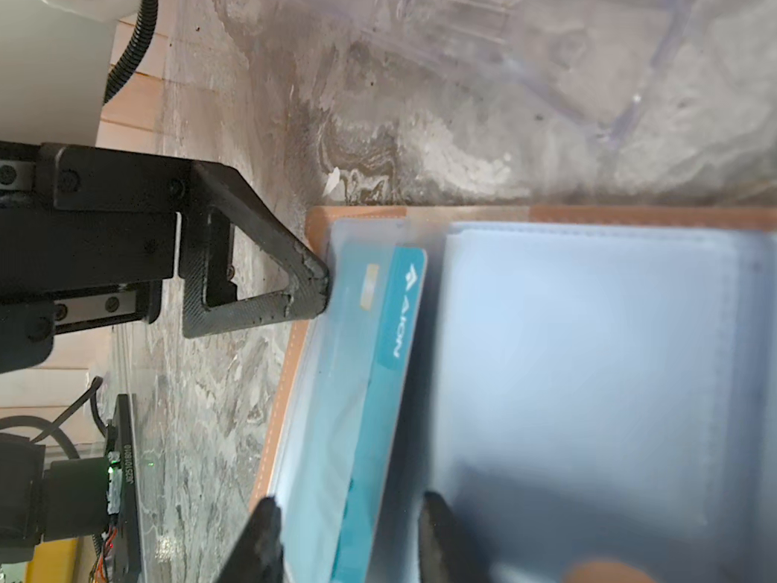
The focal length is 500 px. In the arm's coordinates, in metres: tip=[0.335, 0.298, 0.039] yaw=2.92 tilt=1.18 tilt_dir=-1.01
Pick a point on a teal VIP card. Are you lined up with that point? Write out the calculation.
Teal VIP card: pixel (374, 403)
Going straight down, the gripper lands at: (461, 508)
Error right in the image ≈ -0.010 m
Error up in the image ≈ 0.020 m
Image right, in the arm's axes = (cos(yaw), sin(yaw)) = (cos(2.92), sin(2.92)) = (-0.976, 0.220)
Image up, in the arm's axes = (-sin(yaw), cos(yaw)) = (-0.220, -0.976)
Move = error right × image right + error up × image up = -0.010 × (-0.976, 0.220) + 0.020 × (-0.220, -0.976) = (0.005, -0.022) m
Target = tip + move = (0.335, 0.298) + (0.005, -0.022) = (0.340, 0.276) m
Length of the move = √(0.005² + (-0.022)²) = 0.023 m
Lined up (within 0.02 m)? 0.023 ≥ 0.02, so no
